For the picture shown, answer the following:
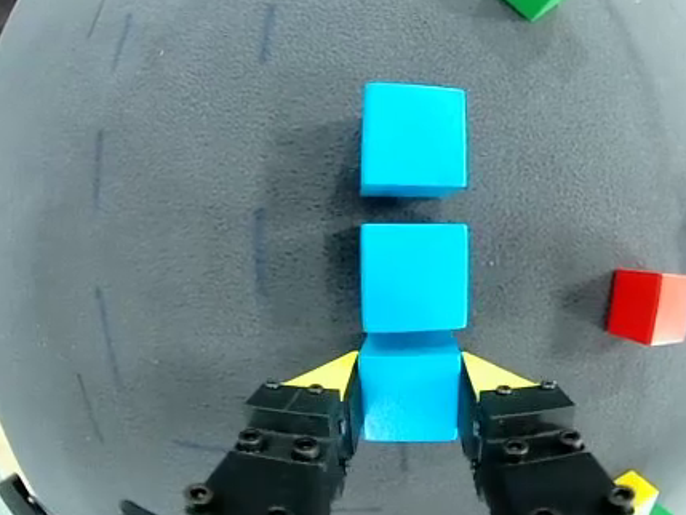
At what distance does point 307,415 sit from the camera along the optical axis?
0.237 feet

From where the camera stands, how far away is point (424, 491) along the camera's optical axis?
0.124 metres

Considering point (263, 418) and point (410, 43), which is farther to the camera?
point (410, 43)

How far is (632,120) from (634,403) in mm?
152

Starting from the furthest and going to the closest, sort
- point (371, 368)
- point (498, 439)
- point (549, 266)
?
point (549, 266) → point (371, 368) → point (498, 439)

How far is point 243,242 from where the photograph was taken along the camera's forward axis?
12.0 centimetres

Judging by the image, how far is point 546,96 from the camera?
11.1cm

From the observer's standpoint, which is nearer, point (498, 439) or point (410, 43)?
point (498, 439)

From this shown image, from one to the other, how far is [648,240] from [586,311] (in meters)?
0.052

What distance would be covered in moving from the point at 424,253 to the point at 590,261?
8.6 centimetres

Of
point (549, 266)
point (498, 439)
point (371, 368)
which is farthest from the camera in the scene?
point (549, 266)

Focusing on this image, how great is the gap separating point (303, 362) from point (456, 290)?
64 millimetres

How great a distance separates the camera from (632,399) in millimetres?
117

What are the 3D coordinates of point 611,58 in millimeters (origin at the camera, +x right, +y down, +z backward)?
(132, -101, -107)

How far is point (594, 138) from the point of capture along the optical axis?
4.37 inches

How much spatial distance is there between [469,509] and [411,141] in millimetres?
167

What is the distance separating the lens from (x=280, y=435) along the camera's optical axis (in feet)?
0.229

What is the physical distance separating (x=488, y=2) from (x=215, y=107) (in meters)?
0.128

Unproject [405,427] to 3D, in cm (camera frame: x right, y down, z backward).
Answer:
(1.7, 5.3, -9.3)

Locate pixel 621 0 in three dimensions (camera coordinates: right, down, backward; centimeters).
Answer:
(15.8, -15.5, -10.3)

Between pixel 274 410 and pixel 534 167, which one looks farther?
pixel 534 167

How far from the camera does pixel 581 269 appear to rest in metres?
0.115

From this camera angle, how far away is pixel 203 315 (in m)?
0.123
